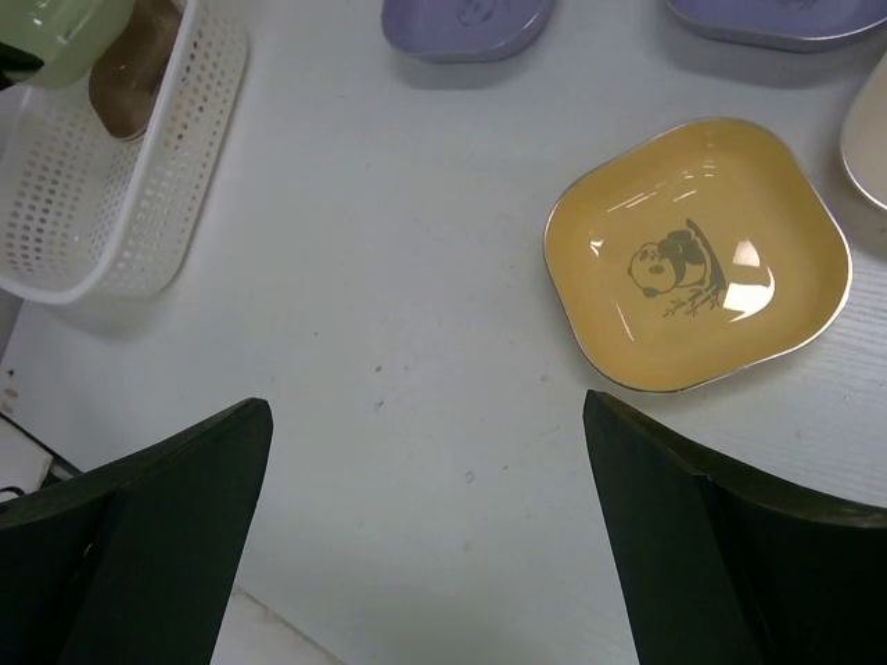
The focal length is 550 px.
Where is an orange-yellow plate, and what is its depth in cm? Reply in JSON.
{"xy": [697, 255], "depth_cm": 32.8}
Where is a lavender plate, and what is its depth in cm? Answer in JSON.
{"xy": [435, 31], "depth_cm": 44.5}
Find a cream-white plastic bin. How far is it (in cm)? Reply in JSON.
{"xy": [100, 211], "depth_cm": 61.8}
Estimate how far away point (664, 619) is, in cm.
9.7
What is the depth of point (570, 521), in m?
0.335
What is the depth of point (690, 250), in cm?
33.0
